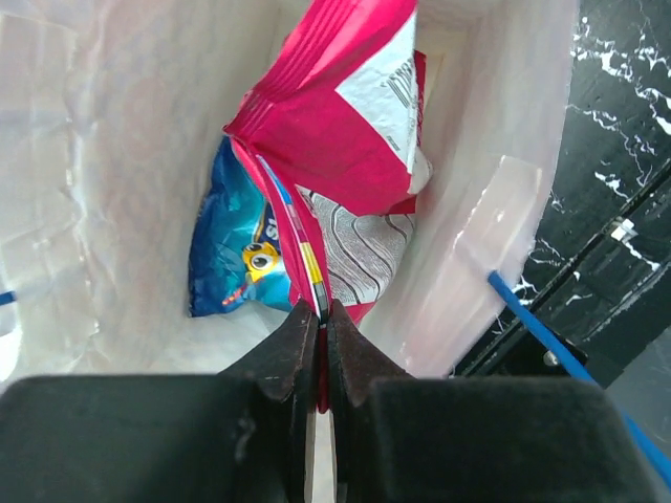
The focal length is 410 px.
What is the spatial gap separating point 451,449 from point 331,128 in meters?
0.14

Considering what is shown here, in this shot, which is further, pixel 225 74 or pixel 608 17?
pixel 608 17

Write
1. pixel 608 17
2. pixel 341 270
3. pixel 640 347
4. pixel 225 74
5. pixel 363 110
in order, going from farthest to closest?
pixel 640 347 → pixel 608 17 → pixel 225 74 → pixel 341 270 → pixel 363 110

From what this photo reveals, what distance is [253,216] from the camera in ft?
1.23

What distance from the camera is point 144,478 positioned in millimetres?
29

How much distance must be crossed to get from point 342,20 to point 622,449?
123 mm

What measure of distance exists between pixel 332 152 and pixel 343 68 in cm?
3.4

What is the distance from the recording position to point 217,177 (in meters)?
0.35

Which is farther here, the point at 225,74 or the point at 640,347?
the point at 640,347

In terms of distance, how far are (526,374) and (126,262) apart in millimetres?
422

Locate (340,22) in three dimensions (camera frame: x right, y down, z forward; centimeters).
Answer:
(0.4, -6.8, 12.0)

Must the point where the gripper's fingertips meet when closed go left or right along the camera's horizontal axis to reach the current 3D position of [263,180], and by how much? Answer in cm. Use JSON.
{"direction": "left", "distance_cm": 1.9}

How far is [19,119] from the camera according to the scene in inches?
6.51

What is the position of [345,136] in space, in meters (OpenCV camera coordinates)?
(0.007, -0.045, 0.157)

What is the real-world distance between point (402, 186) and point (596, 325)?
362 millimetres

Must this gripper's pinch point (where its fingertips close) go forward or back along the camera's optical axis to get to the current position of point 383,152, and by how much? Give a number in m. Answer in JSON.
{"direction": "forward", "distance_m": 0.022}

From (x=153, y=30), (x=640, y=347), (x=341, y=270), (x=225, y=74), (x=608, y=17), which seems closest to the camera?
(x=341, y=270)

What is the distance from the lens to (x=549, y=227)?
0.41 metres

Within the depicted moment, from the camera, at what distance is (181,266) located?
337 mm

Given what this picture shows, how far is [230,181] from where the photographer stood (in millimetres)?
355

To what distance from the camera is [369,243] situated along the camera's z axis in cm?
20.8

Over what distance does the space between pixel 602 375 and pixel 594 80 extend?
0.31 meters

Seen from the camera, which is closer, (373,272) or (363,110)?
(363,110)

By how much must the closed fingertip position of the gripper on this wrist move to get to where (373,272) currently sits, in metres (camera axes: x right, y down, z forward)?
(0.025, -0.009, 0.059)

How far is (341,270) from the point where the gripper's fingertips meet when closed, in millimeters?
50

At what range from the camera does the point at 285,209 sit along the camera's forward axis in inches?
5.31

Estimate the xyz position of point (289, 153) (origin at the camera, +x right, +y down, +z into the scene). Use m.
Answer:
(-0.014, -0.037, 0.150)
